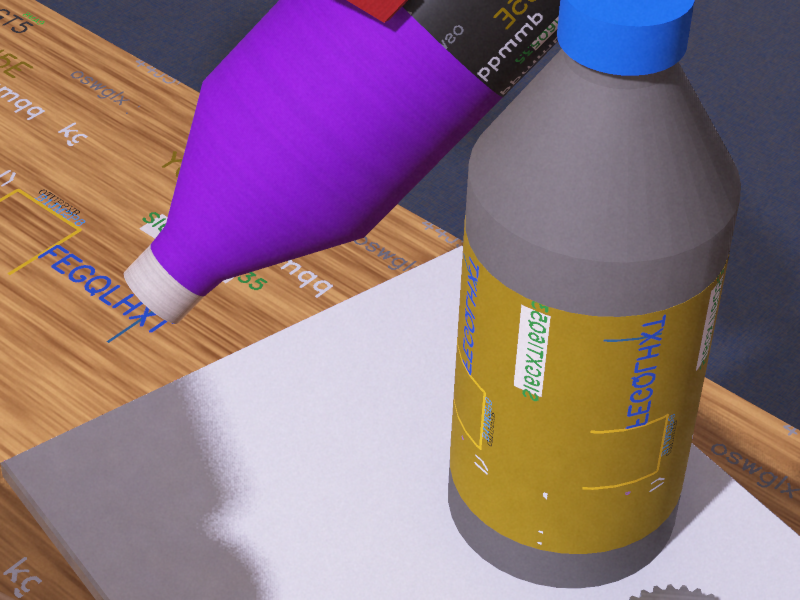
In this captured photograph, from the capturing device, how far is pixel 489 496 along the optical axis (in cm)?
46.6

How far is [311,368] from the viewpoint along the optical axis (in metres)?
0.54

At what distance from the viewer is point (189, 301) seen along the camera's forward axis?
682mm

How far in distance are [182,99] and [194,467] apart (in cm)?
64.3

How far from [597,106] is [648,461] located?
106 millimetres

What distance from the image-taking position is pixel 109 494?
499 mm

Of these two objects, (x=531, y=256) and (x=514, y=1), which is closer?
(x=531, y=256)

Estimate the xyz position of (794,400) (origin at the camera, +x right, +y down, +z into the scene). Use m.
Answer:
(0.440, 0.112, 1.913)

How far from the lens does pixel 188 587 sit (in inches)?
18.68

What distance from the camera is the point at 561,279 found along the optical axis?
404 mm

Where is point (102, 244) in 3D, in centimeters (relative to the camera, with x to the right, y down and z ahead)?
(-17.5, -3.3, 101.0)

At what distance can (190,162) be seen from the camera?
660 mm

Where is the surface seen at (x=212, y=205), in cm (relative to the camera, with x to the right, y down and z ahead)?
(-7.1, -3.6, 65.4)

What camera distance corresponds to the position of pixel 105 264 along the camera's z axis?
1.00 metres

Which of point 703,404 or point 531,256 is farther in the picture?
point 703,404

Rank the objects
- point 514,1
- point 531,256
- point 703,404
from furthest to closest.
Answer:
1. point 703,404
2. point 514,1
3. point 531,256

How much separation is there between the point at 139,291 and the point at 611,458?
0.937ft

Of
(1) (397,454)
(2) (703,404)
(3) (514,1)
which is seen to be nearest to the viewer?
(1) (397,454)

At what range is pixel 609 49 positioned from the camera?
38.1 cm

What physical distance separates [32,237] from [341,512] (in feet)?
1.85

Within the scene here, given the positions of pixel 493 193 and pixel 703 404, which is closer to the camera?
pixel 493 193

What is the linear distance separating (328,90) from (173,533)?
0.20 meters

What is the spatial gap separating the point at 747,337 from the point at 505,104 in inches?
20.54
